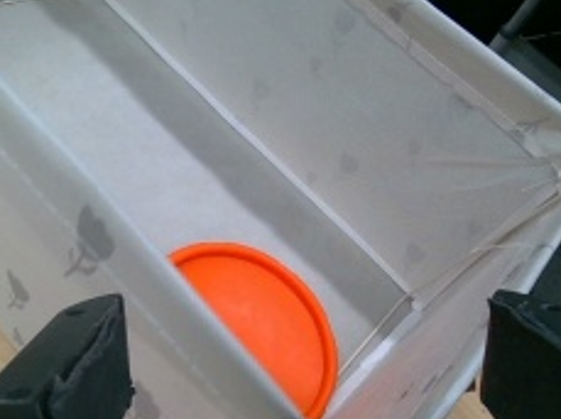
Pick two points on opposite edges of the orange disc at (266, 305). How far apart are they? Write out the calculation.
True span: about 13.0 cm
Edge pixels: (213, 244), (334, 384)
Apparent span = sqrt((334 - 213)^2 + (384 - 244)^2) = 185 px
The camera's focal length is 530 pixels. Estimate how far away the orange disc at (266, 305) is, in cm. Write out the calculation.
Distance from the camera = focal length * true span / apparent span = 530 * 13.0 / 185 = 37.2 cm
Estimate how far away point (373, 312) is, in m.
0.43
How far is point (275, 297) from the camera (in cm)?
38.7
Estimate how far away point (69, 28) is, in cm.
48.4
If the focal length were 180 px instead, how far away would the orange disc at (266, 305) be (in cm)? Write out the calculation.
Distance from the camera = focal length * true span / apparent span = 180 * 13.0 / 185 = 12.6 cm
